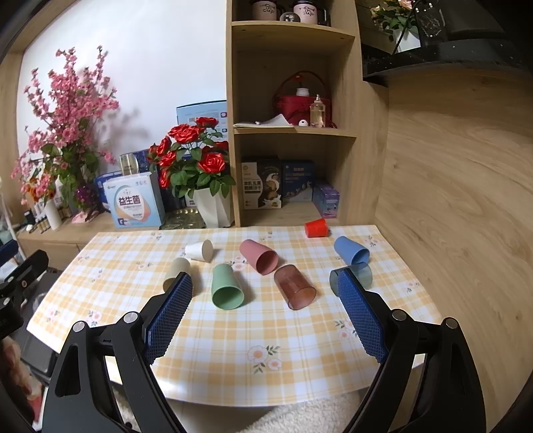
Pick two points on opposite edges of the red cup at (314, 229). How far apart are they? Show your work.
True span ≈ 7.6 cm
Edge pixels: (305, 232), (327, 226)
Apparent span = √((327 − 305)² + (232 − 226)²) = 23 px
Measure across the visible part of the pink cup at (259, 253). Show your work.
True span ≈ 6.0 cm
Edge pixels: (250, 264), (266, 246)
Apparent span = √((266 − 250)² + (264 − 246)²) = 24 px
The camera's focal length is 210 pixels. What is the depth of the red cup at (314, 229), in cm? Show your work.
Depth = focal length × true span / apparent span = 210 × 7.6 / 23 = 69.4 cm
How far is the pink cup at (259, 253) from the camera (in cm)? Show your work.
Depth = focal length × true span / apparent span = 210 × 6.0 / 24 = 52.5 cm
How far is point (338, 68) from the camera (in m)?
0.619
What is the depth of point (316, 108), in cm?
63.8
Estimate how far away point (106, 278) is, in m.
0.492
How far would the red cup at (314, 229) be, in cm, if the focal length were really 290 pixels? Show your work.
Depth = focal length × true span / apparent span = 290 × 7.6 / 23 = 95.8 cm
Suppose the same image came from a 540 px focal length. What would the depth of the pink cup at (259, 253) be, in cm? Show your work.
Depth = focal length × true span / apparent span = 540 × 6.0 / 24 = 135.0 cm
